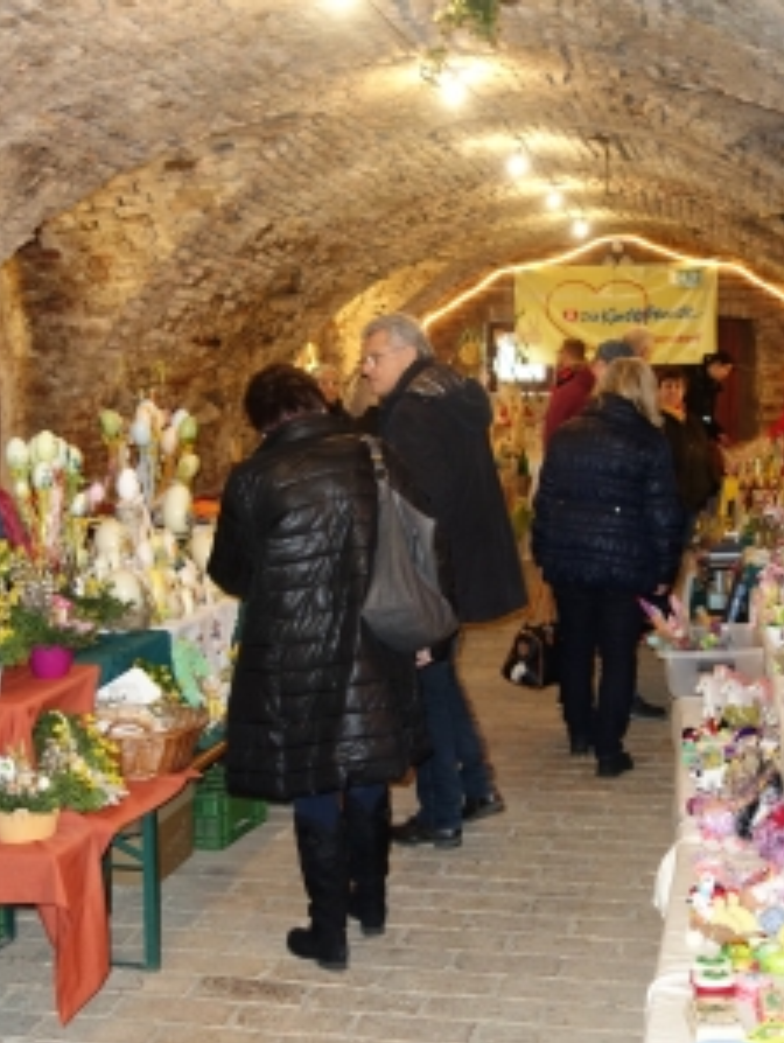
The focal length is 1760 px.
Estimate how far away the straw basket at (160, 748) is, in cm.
500.4
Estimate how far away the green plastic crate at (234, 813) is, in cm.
612.9
